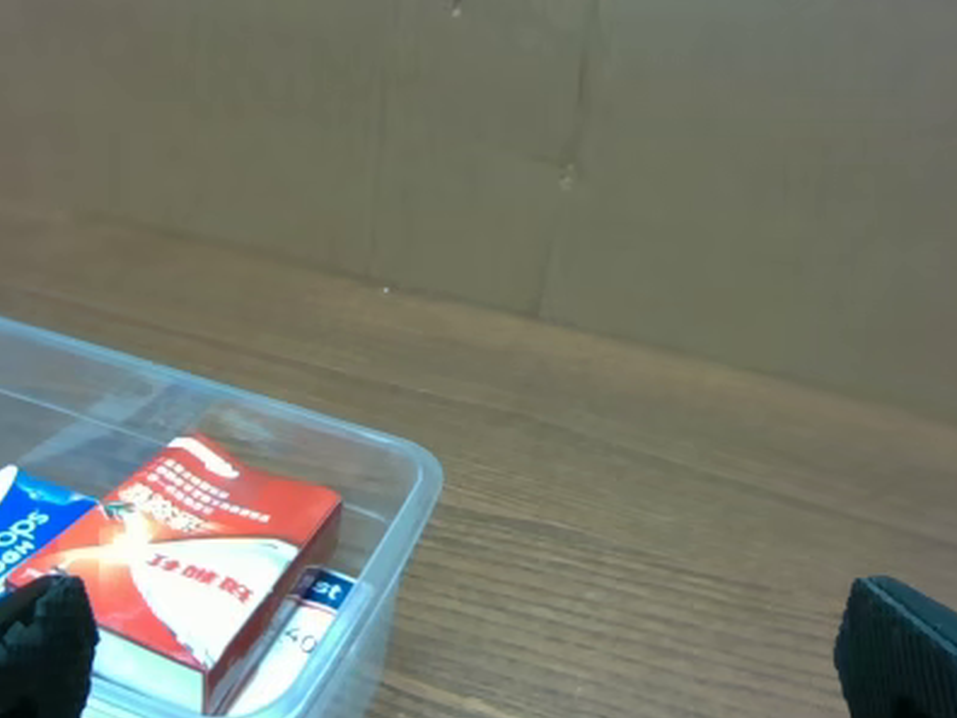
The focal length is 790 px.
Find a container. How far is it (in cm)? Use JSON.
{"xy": [13, 395], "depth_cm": 33.8}
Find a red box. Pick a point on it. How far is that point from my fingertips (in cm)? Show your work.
Where the fingertips would meet: pixel (453, 621), depth ≈ 9.5 cm
Red box: pixel (201, 542), depth ≈ 25.6 cm
Forward = object depth − fingertip depth = 25.6 − 9.5 = 16.1 cm
Right of the fingertips ≈ -8.3 cm
Down from the fingertips ≈ 3.4 cm
Total distance = √(forward² + right² + down²) = √(16.1² + (-8.3)² + 3.4²) = 18.4 cm
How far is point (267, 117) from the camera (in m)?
0.647
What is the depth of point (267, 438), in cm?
30.3
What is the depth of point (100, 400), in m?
0.325
